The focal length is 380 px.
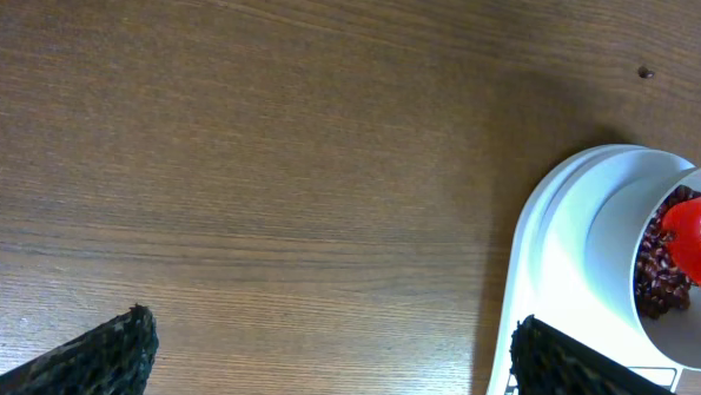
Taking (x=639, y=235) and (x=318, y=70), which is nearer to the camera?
(x=639, y=235)

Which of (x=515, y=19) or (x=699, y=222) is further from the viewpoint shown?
(x=515, y=19)

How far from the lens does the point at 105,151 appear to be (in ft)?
0.758

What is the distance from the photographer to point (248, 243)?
0.826 ft

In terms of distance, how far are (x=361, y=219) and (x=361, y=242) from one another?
0.051ft

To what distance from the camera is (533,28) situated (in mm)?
276

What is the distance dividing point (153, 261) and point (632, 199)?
0.297 m

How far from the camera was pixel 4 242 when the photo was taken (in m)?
0.225

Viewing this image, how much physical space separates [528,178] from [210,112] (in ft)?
0.749

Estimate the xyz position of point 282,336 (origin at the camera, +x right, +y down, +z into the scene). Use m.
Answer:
(-0.047, 0.096, 0.261)

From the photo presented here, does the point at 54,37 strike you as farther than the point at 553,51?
No

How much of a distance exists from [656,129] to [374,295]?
0.256 m

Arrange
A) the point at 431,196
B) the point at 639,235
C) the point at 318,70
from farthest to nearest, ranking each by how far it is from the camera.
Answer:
the point at 431,196
the point at 318,70
the point at 639,235

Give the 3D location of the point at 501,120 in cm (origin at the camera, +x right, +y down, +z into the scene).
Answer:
(10.8, -5.5, 27.7)

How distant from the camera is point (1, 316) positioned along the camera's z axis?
0.747 ft

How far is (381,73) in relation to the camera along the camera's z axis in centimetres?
25.8

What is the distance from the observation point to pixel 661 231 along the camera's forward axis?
0.247 m

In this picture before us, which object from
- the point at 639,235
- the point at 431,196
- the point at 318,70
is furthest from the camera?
the point at 431,196

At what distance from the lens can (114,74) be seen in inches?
8.99

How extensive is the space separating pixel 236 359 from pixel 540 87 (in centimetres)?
28.8

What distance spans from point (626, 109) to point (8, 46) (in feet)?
1.369

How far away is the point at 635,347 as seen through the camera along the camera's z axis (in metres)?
0.283

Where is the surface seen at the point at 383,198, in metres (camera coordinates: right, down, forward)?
(0.023, 0.001, 0.266)
